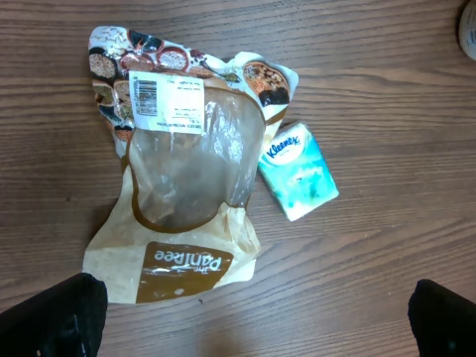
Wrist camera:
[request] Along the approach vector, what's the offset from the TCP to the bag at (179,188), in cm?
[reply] 14.8 cm
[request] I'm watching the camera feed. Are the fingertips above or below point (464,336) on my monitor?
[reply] Above
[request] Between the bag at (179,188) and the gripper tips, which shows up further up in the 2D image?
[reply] The bag at (179,188)
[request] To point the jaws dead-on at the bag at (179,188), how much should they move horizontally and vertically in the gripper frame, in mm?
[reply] Left by 58 mm and down by 43 mm
